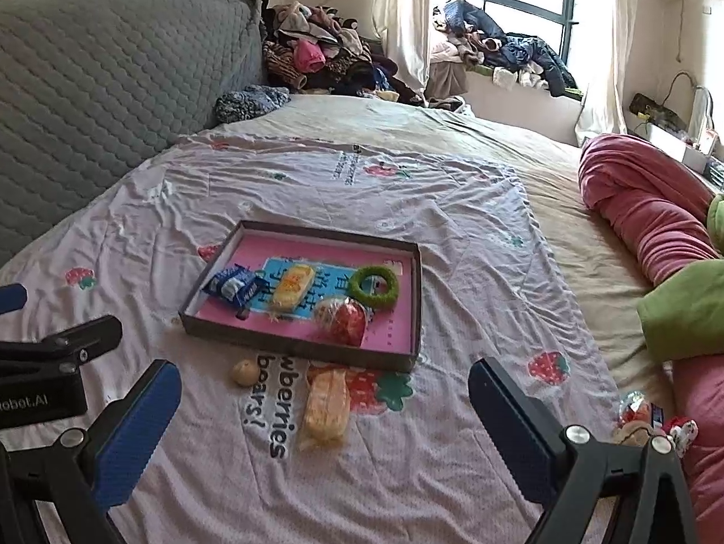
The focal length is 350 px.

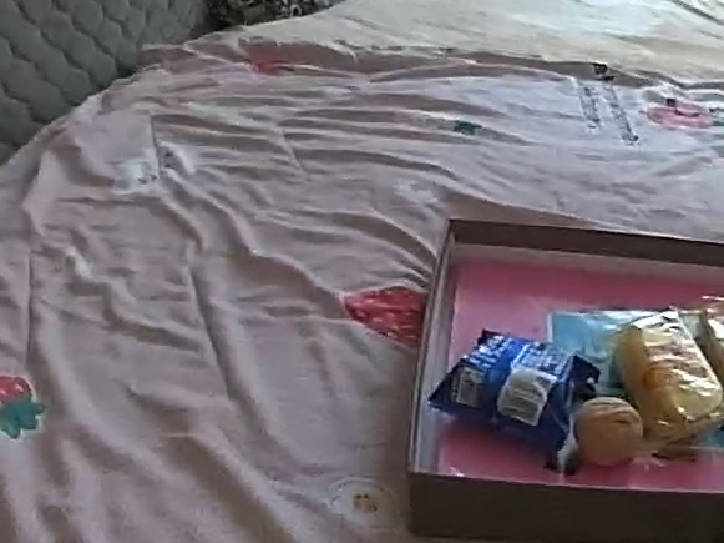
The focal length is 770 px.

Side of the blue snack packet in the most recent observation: right.
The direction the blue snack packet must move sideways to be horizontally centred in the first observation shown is right.
